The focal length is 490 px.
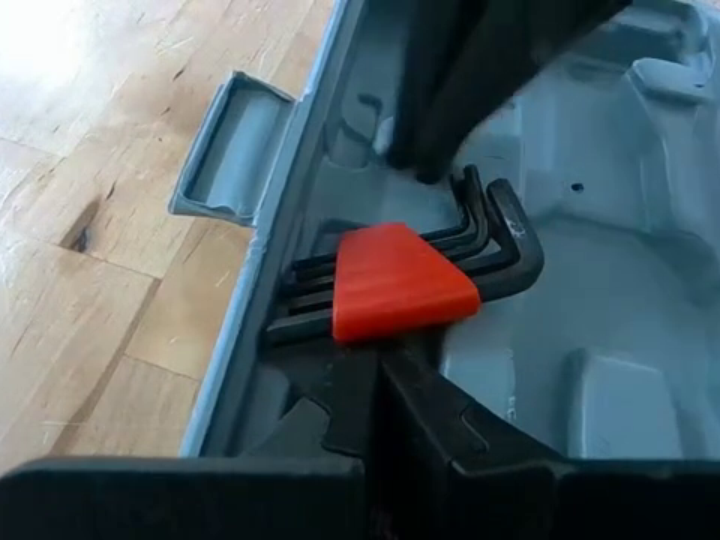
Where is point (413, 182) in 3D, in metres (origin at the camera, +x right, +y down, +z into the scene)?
(0.014, -0.023, 0.132)

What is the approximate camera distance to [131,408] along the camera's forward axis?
0.098 m

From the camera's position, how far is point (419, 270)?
0.103 metres

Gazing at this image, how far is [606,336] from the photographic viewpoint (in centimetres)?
12.9

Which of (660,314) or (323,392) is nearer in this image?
(323,392)

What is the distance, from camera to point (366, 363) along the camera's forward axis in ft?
0.295

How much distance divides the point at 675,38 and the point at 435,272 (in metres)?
0.133

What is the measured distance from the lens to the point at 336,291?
0.101 m

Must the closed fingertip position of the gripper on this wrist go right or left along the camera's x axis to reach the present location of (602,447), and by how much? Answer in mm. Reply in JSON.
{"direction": "right", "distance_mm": 51}

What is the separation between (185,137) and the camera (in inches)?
5.11

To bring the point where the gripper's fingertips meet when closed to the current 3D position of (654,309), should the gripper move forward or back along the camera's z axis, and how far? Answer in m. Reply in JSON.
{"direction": "forward", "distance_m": 0.025}

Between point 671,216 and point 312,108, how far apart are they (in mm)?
103

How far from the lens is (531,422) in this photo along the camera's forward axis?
11.4cm

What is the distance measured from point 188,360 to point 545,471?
0.274 ft

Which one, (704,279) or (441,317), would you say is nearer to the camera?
(441,317)

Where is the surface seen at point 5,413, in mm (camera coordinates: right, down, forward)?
(-74, 30, 94)

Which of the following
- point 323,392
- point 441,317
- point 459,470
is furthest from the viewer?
point 441,317

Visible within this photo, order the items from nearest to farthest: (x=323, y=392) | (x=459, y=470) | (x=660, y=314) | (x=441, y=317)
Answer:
(x=459, y=470), (x=323, y=392), (x=441, y=317), (x=660, y=314)

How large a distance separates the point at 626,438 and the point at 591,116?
10.0 cm

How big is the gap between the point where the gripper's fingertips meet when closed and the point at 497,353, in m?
0.028

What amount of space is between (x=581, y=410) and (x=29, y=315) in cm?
12.8

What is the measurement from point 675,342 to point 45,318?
0.507ft

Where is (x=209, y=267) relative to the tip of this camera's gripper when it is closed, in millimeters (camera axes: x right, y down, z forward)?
(-38, -21, 2)

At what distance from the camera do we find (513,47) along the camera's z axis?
107 millimetres

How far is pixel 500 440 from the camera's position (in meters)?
0.063

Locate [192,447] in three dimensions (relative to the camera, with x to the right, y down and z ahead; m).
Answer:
(-0.031, 0.032, 0.086)

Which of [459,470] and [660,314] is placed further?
[660,314]
